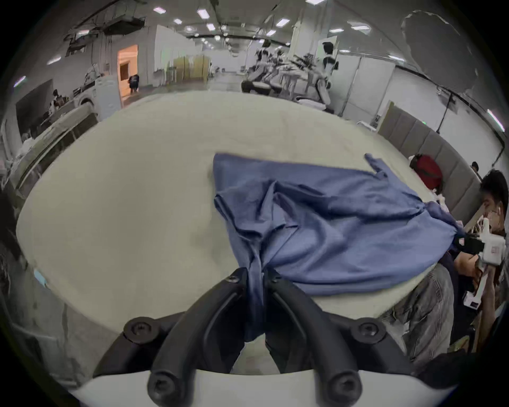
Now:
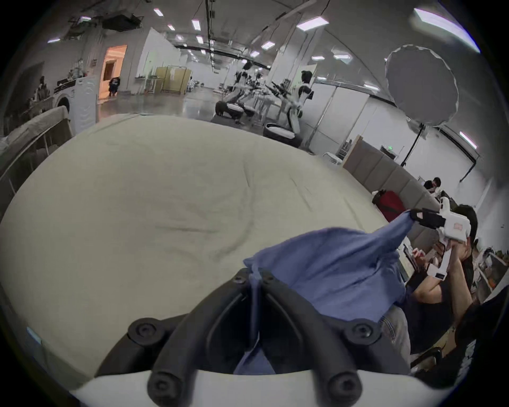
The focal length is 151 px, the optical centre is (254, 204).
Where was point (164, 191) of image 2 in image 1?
[208, 131]
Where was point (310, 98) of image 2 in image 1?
[336, 68]
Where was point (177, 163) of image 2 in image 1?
[217, 115]
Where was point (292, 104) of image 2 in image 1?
[319, 75]
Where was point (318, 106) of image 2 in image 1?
[345, 78]
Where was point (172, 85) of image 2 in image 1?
[193, 73]
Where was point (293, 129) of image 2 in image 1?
[323, 100]
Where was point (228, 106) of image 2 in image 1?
[254, 84]
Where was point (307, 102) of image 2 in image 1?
[333, 74]
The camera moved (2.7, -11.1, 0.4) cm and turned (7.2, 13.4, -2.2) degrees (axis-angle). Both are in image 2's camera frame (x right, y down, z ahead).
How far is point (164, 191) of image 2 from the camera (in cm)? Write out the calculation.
Same point in image 1: (208, 131)
Lens distortion: too large to triangulate
Depth by eye ≈ 30.7 cm
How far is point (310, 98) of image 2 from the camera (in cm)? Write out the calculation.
Same point in image 1: (336, 68)
Lens distortion: too large to triangulate
Depth by eye ≈ 208.6 cm
